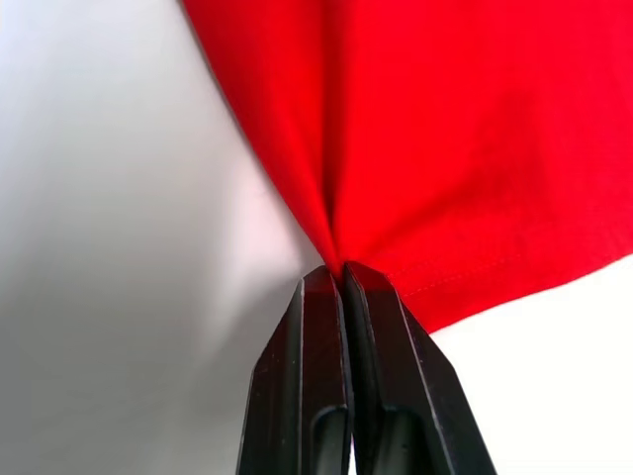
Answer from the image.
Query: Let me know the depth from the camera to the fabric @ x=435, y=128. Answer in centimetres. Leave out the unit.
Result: 10.7
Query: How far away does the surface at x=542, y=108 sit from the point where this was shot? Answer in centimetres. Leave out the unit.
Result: 11.7
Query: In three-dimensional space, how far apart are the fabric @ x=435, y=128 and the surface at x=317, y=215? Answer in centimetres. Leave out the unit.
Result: 4.4
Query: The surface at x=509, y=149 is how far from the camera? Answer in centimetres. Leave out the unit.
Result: 11.3
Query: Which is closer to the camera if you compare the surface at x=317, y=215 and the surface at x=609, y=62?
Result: surface at x=317, y=215
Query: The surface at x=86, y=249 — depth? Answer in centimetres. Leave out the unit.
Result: 8.5
